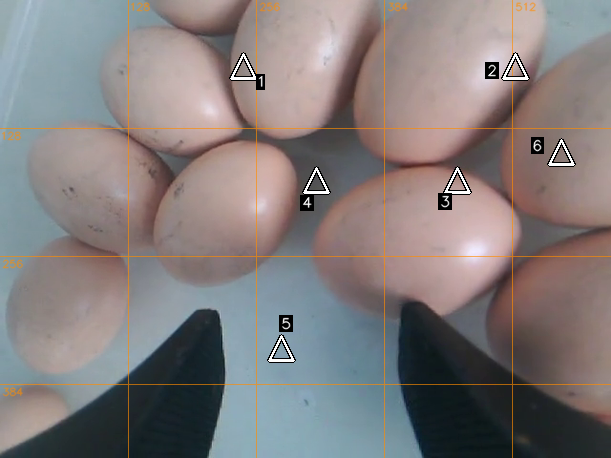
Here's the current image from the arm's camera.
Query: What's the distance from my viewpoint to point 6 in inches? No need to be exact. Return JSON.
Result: {"value_in": 4}
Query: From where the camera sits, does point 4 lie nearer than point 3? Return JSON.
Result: {"value": false}
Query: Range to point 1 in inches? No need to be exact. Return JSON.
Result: {"value_in": 6}
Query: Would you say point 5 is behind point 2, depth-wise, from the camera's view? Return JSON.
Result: {"value": true}
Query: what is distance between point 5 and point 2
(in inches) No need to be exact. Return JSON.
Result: {"value_in": 5}
